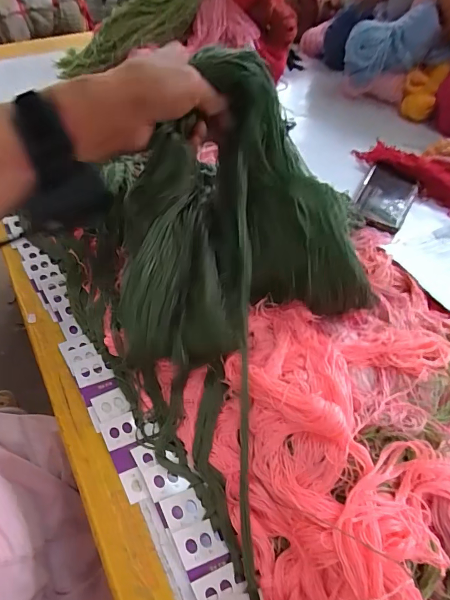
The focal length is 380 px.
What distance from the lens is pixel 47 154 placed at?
31.7cm

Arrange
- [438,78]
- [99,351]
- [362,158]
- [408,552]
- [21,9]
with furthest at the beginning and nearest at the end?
[21,9]
[438,78]
[362,158]
[99,351]
[408,552]

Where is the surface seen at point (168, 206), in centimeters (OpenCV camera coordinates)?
(-5.8, -8.0, 38.2)

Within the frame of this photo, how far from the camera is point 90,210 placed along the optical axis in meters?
0.327

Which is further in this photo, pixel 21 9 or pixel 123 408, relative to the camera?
pixel 21 9

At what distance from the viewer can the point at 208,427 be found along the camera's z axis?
1.099 ft

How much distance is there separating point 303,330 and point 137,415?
17.9 cm

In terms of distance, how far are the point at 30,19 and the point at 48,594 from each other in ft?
6.987

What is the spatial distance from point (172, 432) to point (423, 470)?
0.202m

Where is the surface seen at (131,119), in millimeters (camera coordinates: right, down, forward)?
(-83, -141, 349)

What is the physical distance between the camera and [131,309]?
0.364 meters

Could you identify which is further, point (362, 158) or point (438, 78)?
point (438, 78)

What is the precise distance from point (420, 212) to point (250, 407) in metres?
0.473

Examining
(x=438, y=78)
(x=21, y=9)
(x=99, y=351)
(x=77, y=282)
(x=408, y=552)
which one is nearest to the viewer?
(x=408, y=552)

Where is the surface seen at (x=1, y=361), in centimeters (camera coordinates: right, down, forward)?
(-74.6, 20.6, 113.3)

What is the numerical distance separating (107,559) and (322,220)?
0.348 meters

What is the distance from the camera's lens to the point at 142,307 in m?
0.361

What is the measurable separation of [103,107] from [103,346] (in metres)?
0.211

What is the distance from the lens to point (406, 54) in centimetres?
85.5

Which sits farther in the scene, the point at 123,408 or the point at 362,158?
the point at 362,158

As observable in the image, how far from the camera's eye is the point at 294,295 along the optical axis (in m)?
0.411

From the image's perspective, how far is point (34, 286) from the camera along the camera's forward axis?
453 mm

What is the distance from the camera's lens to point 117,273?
1.482ft
